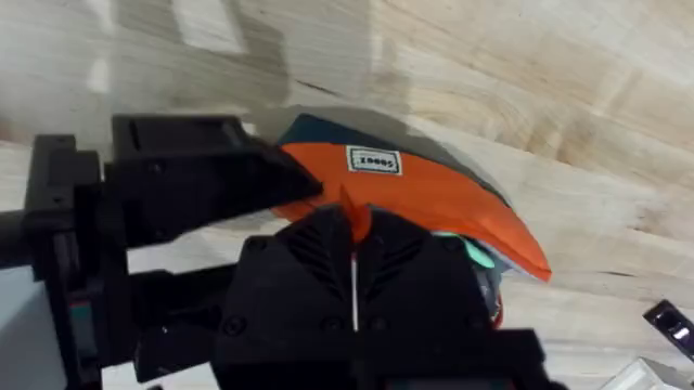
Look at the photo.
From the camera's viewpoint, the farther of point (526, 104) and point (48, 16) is point (526, 104).
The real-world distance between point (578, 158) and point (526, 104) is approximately 84 mm.
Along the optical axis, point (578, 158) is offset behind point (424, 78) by 67 mm.
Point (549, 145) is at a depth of 338 mm.
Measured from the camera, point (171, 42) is 240 mm away.
